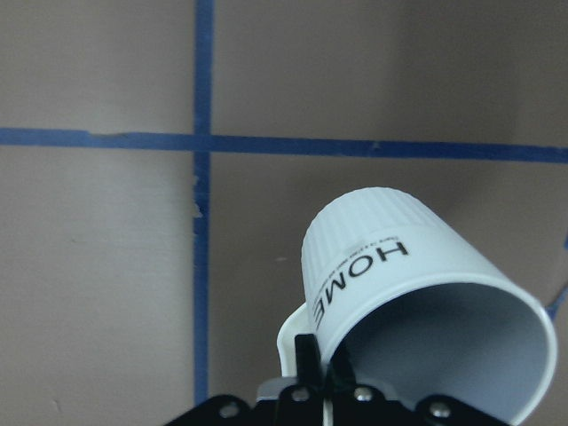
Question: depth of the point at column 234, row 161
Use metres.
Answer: The point at column 234, row 161 sits about 0.242 metres away.

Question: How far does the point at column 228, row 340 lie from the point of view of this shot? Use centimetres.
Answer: Depth: 28.2 centimetres.

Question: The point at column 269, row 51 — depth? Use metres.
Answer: 0.223 metres.

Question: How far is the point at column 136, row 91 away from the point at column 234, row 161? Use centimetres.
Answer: Best guess: 6.5 centimetres.

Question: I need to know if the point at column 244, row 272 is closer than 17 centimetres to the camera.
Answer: No.

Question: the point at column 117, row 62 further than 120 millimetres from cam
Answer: Yes.

